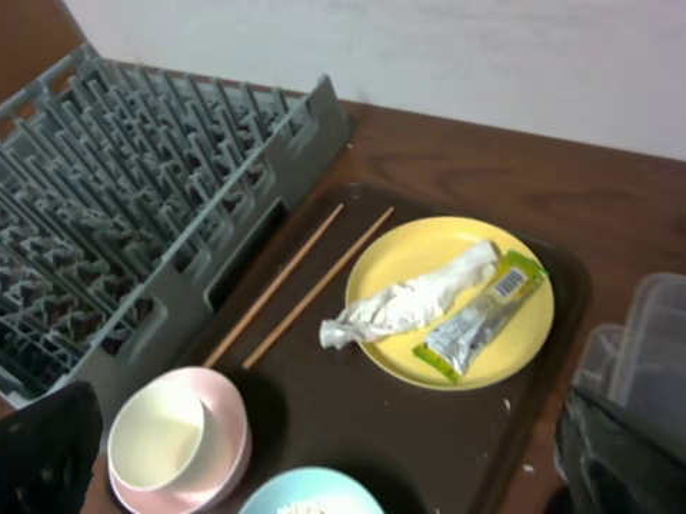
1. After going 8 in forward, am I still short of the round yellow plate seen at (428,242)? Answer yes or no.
yes
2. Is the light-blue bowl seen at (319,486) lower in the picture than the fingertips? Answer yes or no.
yes
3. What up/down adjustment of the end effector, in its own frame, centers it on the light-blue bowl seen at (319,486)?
down: 22 cm
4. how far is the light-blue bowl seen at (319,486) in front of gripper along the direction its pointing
17 cm
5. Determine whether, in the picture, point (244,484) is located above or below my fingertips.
below
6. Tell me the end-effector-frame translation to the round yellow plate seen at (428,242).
right: 11 cm, down: 12 cm and forward: 37 cm
